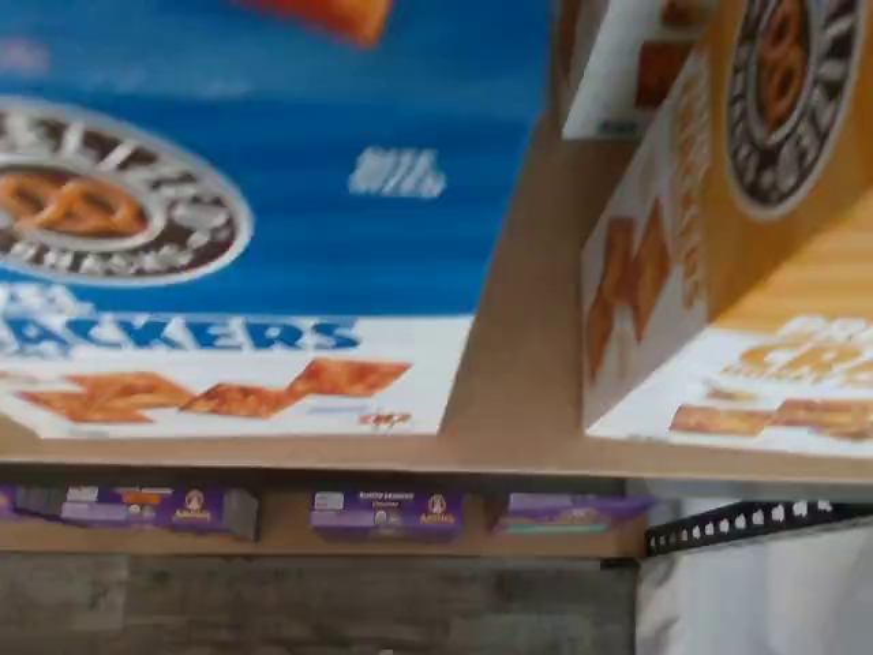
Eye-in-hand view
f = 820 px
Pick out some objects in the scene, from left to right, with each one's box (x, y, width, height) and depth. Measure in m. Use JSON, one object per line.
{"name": "blue cracker box", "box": [0, 0, 551, 438], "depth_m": 0.134}
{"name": "purple box", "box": [0, 484, 20, 37], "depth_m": 0.725}
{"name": "purple box", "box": [16, 486, 242, 54], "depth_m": 0.784}
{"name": "purple box", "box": [311, 491, 153, 48], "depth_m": 0.735}
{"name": "purple box", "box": [494, 493, 161, 41], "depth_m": 0.770}
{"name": "white box", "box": [562, 0, 155, 139], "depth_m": 0.287}
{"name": "yellow cracker box", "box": [582, 0, 291, 456], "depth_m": 0.172}
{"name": "black perforated metal strip", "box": [647, 501, 226, 56], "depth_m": 0.679}

